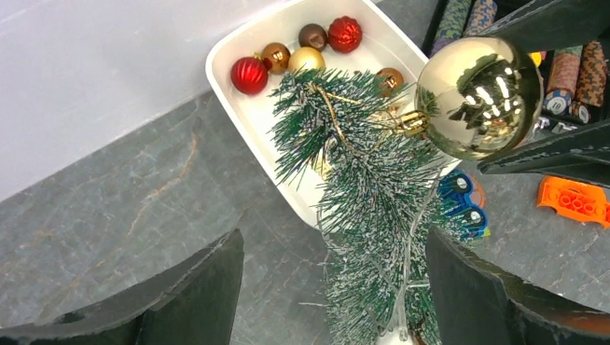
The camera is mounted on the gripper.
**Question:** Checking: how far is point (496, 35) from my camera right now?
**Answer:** about 18.3cm

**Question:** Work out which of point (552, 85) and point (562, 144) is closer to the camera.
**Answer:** point (562, 144)

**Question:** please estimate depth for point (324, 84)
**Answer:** about 18.9cm

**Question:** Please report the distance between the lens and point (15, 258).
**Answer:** about 59.3cm

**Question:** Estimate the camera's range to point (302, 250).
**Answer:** about 55.6cm

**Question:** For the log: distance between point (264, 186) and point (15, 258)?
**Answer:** about 35.9cm

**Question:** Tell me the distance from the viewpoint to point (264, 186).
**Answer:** about 60.0cm

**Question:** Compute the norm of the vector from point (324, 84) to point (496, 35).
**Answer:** about 8.4cm

